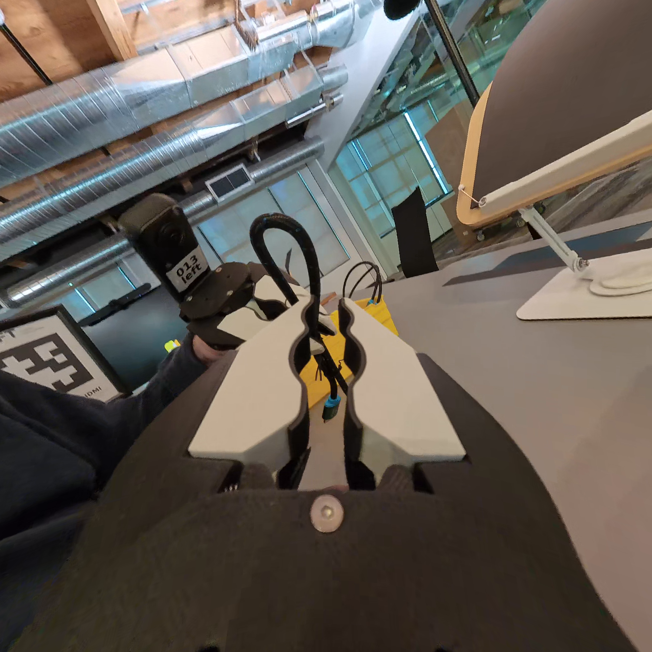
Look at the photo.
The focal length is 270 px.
I'd like the distance from the camera to pixel (x=37, y=534). Tell me briefly.
Around 0.20 m.

need distance pixel (x=40, y=289) to pixel (x=475, y=76)
Tell me briefly.
About 6.67 m apart.

How far does the camera sit from pixel (x=475, y=76)? Tell me briefly.
Maybe 3.78 m.

Tell me the distance from the camera to pixel (x=517, y=32). Tell me briefly.
Close to 3.81 m.

From this vantage point, how far off is pixel (x=293, y=133)? Tell me briefly.
It's 4.97 m away.

